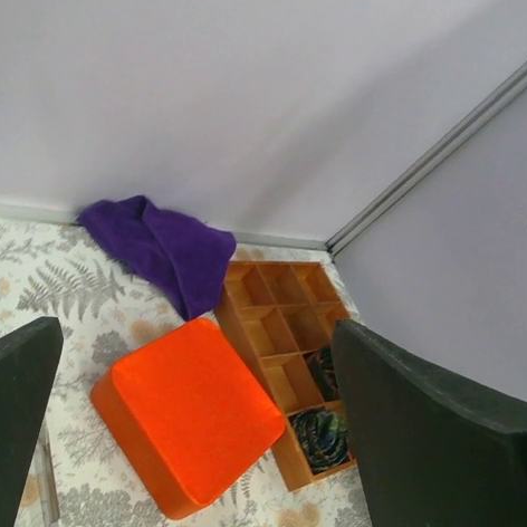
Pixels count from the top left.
Q: How far does the hand have to reach forward to get level with the orange box seen at <192, 418>? Say it as you would aloud.
A: five inches
Q: am i left of the orange box seen at <192, 418>
A: nope
